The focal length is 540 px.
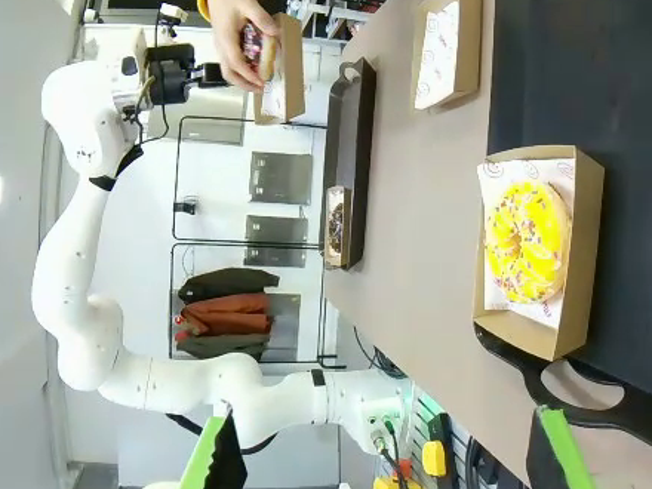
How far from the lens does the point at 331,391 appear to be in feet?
3.508

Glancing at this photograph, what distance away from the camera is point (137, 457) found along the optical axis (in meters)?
4.270

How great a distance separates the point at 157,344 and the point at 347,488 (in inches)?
128.70

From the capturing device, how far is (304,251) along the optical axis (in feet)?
14.473

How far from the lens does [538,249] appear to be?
35.7 centimetres

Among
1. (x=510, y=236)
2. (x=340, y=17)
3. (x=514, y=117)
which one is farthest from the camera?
(x=340, y=17)

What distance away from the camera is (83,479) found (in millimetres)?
4195

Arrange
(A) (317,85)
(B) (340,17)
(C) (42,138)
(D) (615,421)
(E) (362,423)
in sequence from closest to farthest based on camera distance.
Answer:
(D) (615,421)
(E) (362,423)
(B) (340,17)
(C) (42,138)
(A) (317,85)

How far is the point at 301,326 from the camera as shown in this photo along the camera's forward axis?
14.600 ft

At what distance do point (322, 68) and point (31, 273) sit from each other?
109.96 inches

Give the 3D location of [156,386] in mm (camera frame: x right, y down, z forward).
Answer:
(-309, 250, 913)

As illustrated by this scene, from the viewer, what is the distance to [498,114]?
445 mm

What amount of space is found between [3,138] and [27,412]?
1.958 m

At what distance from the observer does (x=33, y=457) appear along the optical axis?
11.410 feet

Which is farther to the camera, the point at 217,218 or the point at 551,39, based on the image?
the point at 217,218

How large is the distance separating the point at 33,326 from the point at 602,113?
418.4 cm

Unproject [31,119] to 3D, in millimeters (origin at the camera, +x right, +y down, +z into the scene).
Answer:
(-2119, -913, 3403)

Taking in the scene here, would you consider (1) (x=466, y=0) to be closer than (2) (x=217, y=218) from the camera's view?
Yes

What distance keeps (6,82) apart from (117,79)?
294.5 cm

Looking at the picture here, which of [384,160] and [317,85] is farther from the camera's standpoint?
[317,85]

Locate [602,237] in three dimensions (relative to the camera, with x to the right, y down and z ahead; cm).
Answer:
(18.8, -0.6, 33.4)

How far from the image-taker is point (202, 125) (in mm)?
4213

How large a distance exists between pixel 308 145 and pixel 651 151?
4161 millimetres
